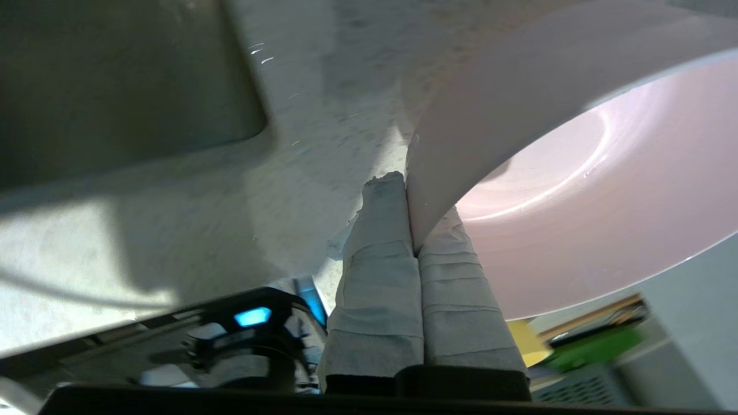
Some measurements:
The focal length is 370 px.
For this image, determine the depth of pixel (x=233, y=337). ~36.3 cm.
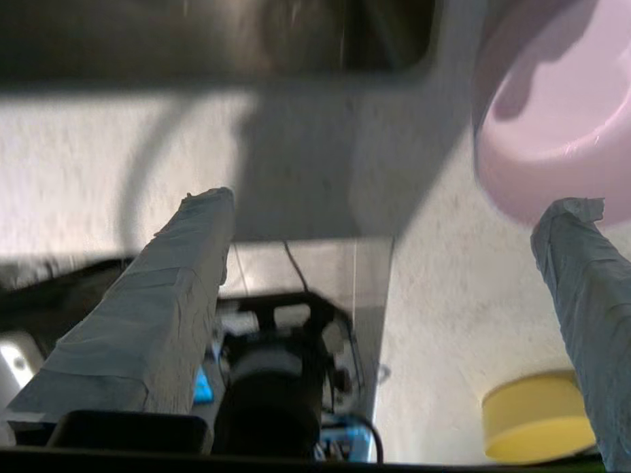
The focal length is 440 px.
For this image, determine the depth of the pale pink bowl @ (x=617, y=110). ~20.7 cm.
